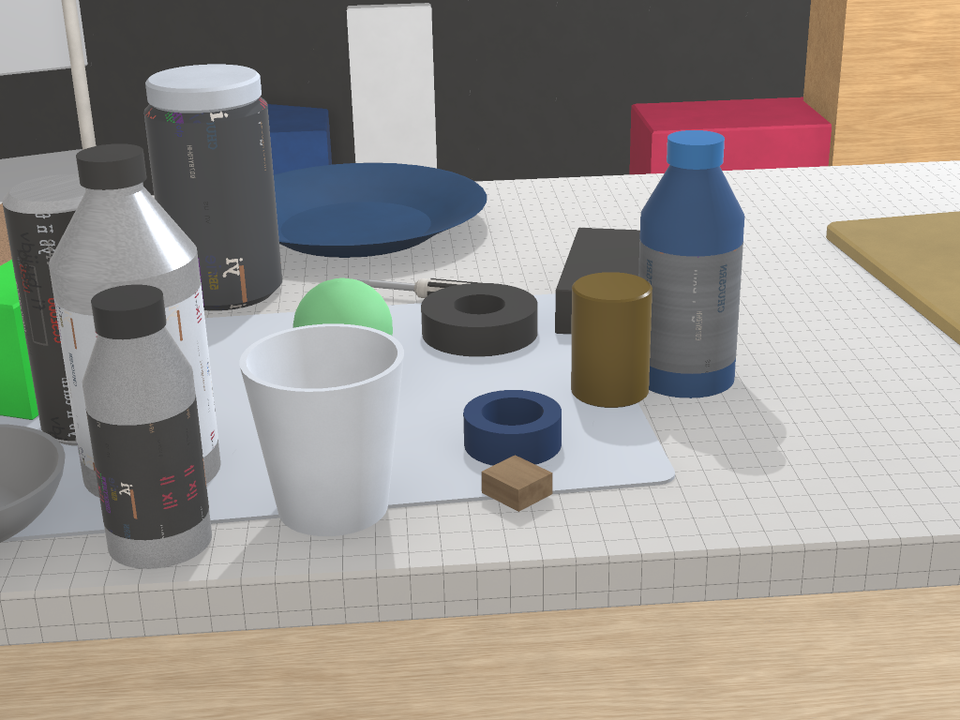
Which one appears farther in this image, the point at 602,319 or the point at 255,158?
the point at 255,158

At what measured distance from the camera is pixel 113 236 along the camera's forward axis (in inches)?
24.54

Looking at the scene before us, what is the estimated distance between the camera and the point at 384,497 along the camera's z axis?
64.8 centimetres

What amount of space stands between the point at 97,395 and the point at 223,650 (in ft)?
5.107

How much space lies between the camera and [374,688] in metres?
1.976

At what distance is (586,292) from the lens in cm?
73.7

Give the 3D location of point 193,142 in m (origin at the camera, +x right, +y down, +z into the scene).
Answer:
(-0.175, -0.133, 0.843)

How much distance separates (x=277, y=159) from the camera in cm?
346.6

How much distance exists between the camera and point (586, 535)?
63.7 centimetres

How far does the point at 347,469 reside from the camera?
619 millimetres

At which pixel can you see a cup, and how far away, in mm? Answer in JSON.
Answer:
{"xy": [326, 427], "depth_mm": 605}

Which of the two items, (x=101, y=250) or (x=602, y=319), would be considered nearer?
(x=101, y=250)

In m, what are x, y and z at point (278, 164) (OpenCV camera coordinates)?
(-0.506, -0.492, 3.471)

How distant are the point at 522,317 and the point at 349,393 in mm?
240

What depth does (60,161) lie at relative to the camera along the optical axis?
2820 millimetres

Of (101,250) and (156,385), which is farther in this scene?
(101,250)

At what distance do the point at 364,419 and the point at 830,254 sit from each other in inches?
18.70

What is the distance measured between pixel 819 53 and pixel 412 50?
1.100 metres

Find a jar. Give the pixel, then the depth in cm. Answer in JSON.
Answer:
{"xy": [217, 176], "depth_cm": 85.3}
